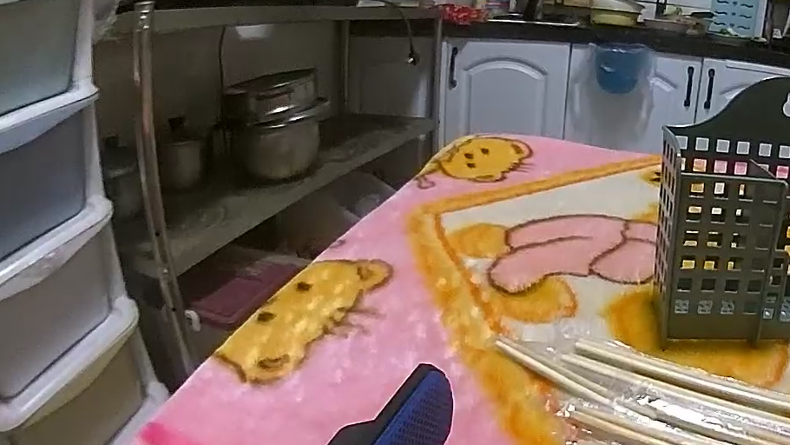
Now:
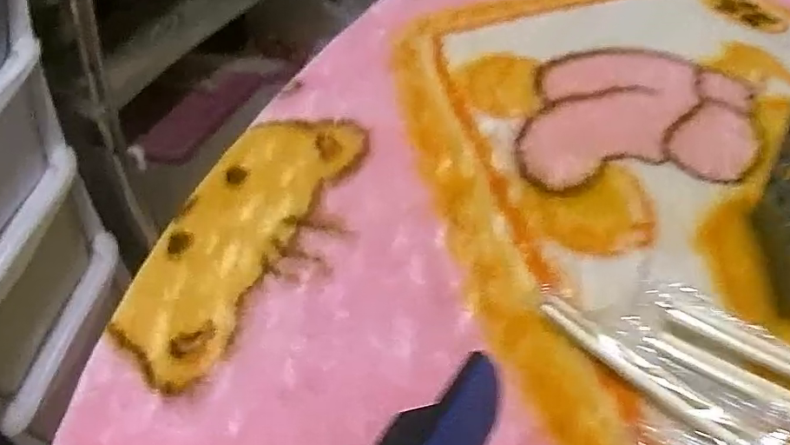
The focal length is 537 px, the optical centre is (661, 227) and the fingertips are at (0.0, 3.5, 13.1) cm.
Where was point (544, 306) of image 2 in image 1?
[497, 343]
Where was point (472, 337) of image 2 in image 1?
[453, 360]
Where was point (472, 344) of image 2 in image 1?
[452, 363]
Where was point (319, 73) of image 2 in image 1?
[356, 236]
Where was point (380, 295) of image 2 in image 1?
[398, 341]
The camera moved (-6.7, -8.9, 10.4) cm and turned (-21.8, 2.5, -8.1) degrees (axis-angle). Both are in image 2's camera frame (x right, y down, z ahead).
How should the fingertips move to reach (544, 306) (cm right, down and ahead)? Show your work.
Match in image 1: (497, 343)
Lens distortion: small
Without the rotation = (497, 343) rotated by (21.8, -2.5, 8.1) degrees = (471, 110)
Shift in y = 110 - 306 = -196 px
Pixels from centre = 110 - 227 = -117 px
Depth = (focal length · move down - pixels from centre · move ahead) / shift = (537 · (-8.9) - (-117) · 10.4) / (-196) = (-4779.3 - (-1216.8)) / (-196) = -3562.5 / (-196) = 18.2 cm
Right of the camera = (x - centre x) · depth / focal length = (544 - 661) · 18.2 / 537 = -4.0 cm
Down from the camera = (y - centre y) · depth / focal length = (306 - 227) · 18.2 / 537 = 2.7 cm
Offset = (right, down, depth) - fingertips = (-4.0, 2.7, 18.2) - (0.0, 3.5, 13.1) = (-4.0, -0.8, 5.1) cm
Between the fingers? no
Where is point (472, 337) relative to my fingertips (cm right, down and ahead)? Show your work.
Match in image 1: (453, 360)
Lens distortion: large, but it mostly cancels out here
Without the rotation = (453, 360) rotated by (21.8, -2.5, 8.1) degrees = (425, 121)
Shift in y = 121 - 337 = -216 px
Pixels from centre = 121 - 227 = -106 px
Depth = (focal length · move down - pixels from centre · move ahead) / shift = (537 · (-8.9) - (-106) · 10.4) / (-216) = (-4779.3 - (-1102.4)) / (-216) = -3676.9 / (-216) = 17.0 cm
Right of the camera ≈ -6.4 cm
Down from the camera ≈ 3.7 cm
Offset = (right, down, depth) - fingertips = (-6.4, 3.7, 17.0) - (0.0, 3.5, 13.1) = (-6.4, 0.2, 3.9) cm
Between the fingers? no
